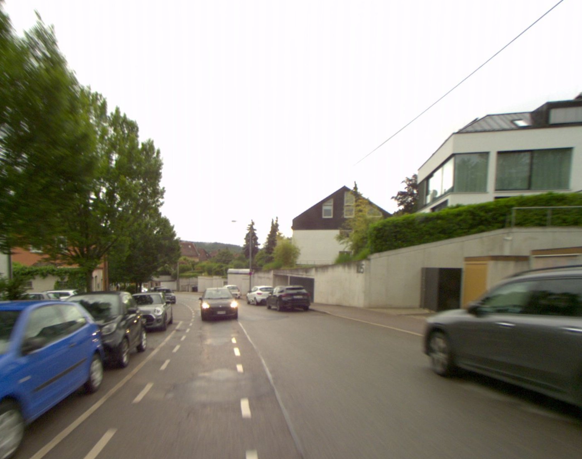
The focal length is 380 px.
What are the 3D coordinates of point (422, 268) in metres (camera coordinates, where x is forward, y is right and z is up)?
(20.67, 6.63, -2.12)

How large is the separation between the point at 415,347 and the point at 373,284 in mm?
11295

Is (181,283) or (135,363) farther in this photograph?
(181,283)

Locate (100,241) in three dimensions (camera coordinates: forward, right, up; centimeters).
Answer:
(1236, -657, -38)

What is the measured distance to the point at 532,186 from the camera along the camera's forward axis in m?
27.5

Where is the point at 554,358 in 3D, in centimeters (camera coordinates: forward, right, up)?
(417, 270, -136)

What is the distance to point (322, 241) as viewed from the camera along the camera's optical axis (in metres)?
47.0

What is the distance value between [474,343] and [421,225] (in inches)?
637

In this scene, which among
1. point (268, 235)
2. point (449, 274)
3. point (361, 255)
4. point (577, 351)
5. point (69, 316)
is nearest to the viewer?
point (577, 351)

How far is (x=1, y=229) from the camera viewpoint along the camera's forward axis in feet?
21.4

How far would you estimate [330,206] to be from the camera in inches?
1879

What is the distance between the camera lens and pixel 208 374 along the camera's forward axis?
6.82 m

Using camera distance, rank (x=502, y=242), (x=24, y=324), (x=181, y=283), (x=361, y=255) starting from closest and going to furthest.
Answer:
(x=24, y=324) < (x=502, y=242) < (x=361, y=255) < (x=181, y=283)

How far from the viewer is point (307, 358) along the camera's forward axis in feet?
27.3

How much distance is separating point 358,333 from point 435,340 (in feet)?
19.3

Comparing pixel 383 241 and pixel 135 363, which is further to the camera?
pixel 383 241

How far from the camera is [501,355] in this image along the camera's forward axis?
16.2ft

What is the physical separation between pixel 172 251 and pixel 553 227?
1131 inches

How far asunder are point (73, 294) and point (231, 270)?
103 ft

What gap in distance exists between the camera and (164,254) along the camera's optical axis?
3528 centimetres

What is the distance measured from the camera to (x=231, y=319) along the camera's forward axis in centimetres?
1682

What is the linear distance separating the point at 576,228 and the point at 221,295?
16746 millimetres

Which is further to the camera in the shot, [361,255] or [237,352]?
[361,255]
